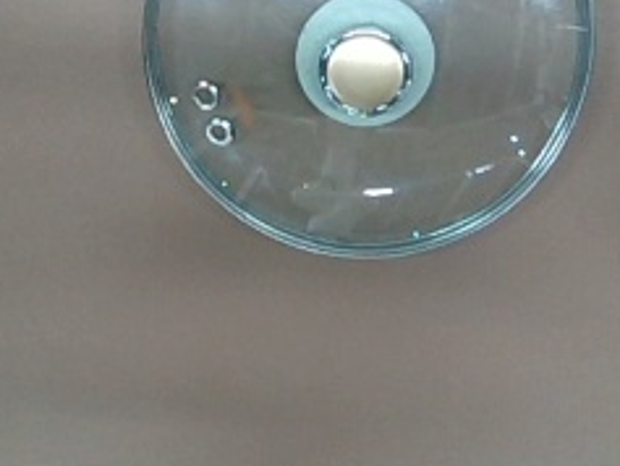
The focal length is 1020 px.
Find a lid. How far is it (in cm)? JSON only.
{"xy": [367, 11], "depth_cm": 50.9}
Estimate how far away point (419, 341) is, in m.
0.59
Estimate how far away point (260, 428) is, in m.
0.61
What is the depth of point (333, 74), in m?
0.49
